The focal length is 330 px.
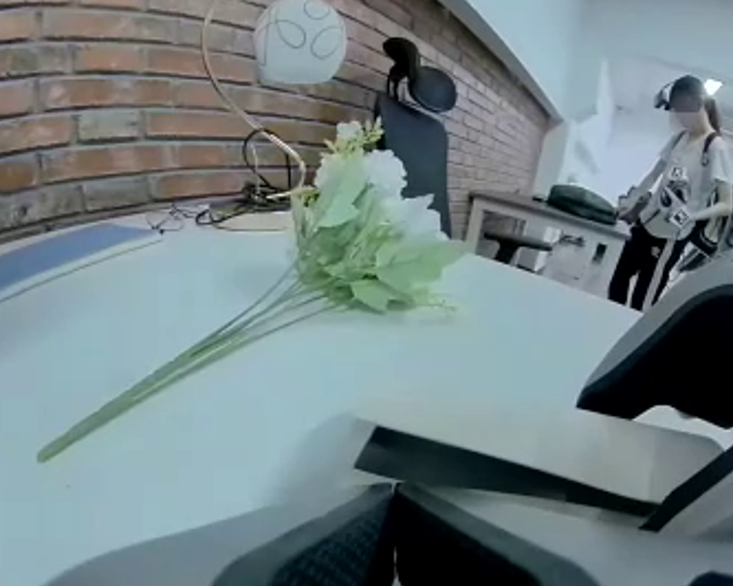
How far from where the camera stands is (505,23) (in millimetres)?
1129

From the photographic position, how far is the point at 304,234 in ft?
0.866

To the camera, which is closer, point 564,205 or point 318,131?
point 318,131

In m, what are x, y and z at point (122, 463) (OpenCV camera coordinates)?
(-0.106, 0.070, 0.115)

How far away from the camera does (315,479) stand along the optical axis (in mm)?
123

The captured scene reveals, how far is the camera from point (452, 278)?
36.1 centimetres

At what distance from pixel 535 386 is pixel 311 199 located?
220 mm

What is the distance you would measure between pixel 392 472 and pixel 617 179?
480.9 cm

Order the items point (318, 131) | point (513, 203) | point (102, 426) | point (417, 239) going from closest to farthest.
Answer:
point (102, 426) < point (417, 239) < point (318, 131) < point (513, 203)

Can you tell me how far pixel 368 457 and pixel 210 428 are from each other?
76mm

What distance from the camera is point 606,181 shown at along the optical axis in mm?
3543

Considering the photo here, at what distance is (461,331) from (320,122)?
0.786 m

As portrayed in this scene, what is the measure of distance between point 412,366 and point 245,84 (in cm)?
73.1

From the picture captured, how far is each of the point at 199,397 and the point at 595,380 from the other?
198 mm

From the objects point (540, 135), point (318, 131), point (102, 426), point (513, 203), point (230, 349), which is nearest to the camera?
point (102, 426)

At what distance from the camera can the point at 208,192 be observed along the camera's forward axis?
67.3cm

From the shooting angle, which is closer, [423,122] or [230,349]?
[230,349]

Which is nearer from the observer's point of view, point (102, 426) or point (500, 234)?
point (102, 426)

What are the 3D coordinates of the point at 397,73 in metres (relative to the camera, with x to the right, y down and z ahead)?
(0.075, -0.611, 0.840)

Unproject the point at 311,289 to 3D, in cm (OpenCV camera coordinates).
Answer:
(-4.9, -0.3, 29.4)

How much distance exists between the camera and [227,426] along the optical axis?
14.5cm

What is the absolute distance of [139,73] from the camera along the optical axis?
487 millimetres

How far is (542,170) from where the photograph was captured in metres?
2.627
